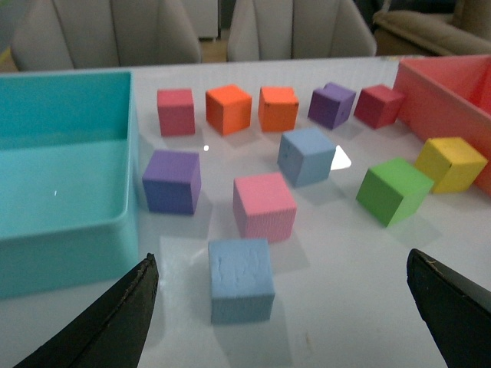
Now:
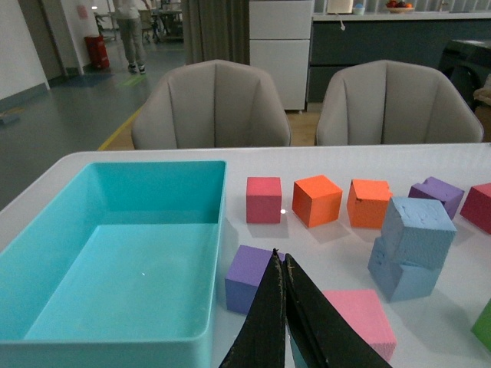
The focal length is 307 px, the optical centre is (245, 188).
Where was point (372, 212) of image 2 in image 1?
[279, 115]
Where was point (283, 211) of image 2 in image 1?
[197, 122]
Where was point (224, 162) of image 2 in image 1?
[129, 73]
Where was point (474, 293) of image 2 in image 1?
[360, 173]
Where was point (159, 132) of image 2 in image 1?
[49, 52]
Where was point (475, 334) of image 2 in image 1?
[358, 201]
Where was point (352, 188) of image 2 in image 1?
[261, 95]
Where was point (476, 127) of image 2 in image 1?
[371, 42]
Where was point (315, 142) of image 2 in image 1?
[227, 59]
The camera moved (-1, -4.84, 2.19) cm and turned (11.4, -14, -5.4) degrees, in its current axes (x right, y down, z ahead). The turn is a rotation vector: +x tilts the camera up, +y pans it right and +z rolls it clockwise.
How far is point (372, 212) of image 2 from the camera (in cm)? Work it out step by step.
Match in image 1: (279, 115)
Lens distortion: small
Without the rotation = (279, 115) rotated by (-11.4, 14, 5.4) degrees = (361, 182)
Shift in y = 182 - 212 = -30 px
Pixels from centre = 182 - 188 = -6 px
Depth = (focal length * move down - pixels from centre * move ahead) / shift = (307 * (-4.84) - (-6) * 2.19) / (-30) = (-1485.88 - (-13.14)) / (-30) = -1472.74 / (-30) = 49.1 cm
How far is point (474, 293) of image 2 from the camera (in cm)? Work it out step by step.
Match in image 1: (360, 173)
Lens distortion: small
Without the rotation = (360, 173) rotated by (-11.4, 14, 5.4) degrees = (457, 253)
Shift in y = 253 - 293 = -40 px
Pixels from centre = 253 - 188 = 65 px
Depth = (focal length * move down - pixels from centre * move ahead) / shift = (307 * (-4.84) - 65 * 2.19) / (-40) = (-1485.88 - 142.35) / (-40) = -1628.23 / (-40) = 40.7 cm
